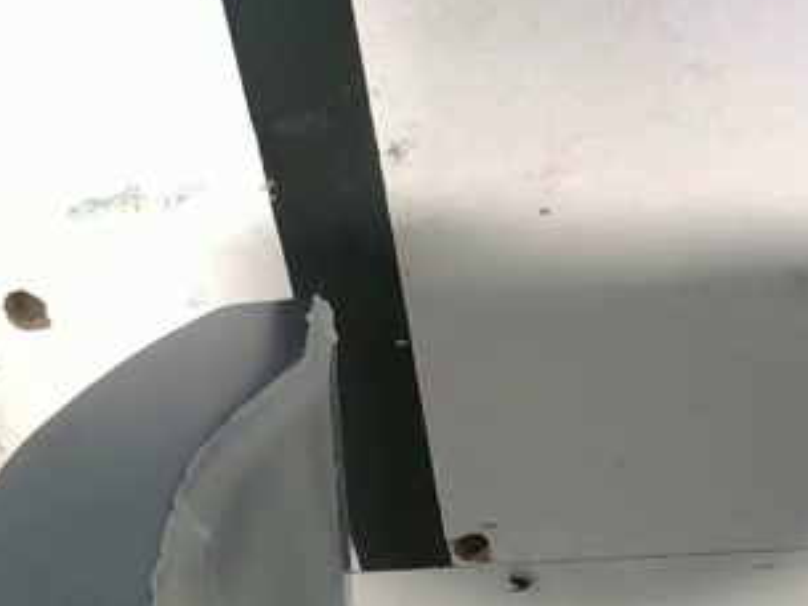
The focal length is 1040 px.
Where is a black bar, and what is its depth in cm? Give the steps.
Location: (314, 166)
Edges: (269, 192), (382, 172)
Size in the image = sqrt((382 - 269)^2 + (192 - 172)^2) = 115 px
Real size: about 2.0 cm
Distance from the camera = focal length * real size / size in the image = 1040 * 2.0 / 115 = 18.1 cm
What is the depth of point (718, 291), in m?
0.180
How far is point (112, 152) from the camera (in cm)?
17.8
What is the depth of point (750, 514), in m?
0.208
